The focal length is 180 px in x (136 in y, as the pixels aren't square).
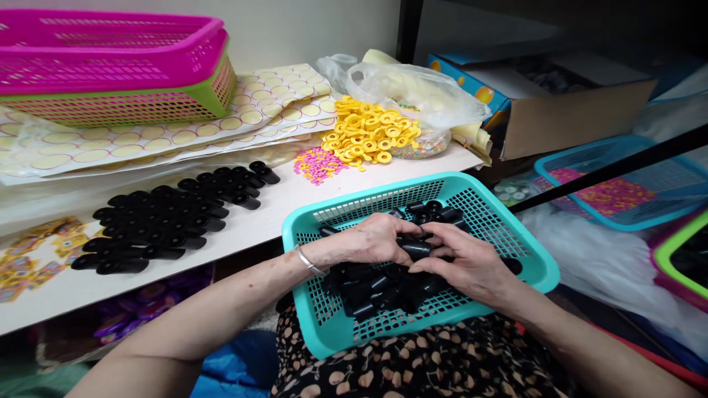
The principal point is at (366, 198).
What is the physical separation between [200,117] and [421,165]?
448mm

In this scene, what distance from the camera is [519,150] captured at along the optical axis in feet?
1.390

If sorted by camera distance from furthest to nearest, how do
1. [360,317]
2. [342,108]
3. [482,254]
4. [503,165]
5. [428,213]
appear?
[503,165] → [342,108] → [428,213] → [360,317] → [482,254]

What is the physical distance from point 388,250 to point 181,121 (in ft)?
1.567

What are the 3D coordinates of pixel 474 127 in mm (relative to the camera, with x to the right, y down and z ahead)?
(225, -195, 367)

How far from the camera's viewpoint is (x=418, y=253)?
221 mm

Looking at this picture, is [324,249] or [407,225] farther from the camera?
[407,225]

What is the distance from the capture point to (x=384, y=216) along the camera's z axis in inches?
8.07

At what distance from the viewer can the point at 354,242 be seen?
0.188 metres

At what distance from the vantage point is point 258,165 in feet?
1.181

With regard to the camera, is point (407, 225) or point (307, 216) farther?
point (307, 216)

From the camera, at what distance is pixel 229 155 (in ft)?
1.202

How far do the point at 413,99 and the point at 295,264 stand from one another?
1.651 ft

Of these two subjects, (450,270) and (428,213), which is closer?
(450,270)

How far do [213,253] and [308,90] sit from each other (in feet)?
1.512

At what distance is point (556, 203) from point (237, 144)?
798 mm

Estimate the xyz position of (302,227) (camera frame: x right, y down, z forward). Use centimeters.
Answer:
(-10.8, 6.7, 29.2)

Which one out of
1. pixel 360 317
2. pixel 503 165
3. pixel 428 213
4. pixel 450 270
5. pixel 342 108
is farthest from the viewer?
pixel 503 165

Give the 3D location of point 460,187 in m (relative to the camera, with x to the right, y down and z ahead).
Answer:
(0.181, -0.025, 0.342)

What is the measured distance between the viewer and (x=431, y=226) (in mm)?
219

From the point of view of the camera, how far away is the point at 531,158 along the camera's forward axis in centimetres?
49.9

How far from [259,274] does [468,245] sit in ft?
0.715

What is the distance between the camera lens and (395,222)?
0.205 metres
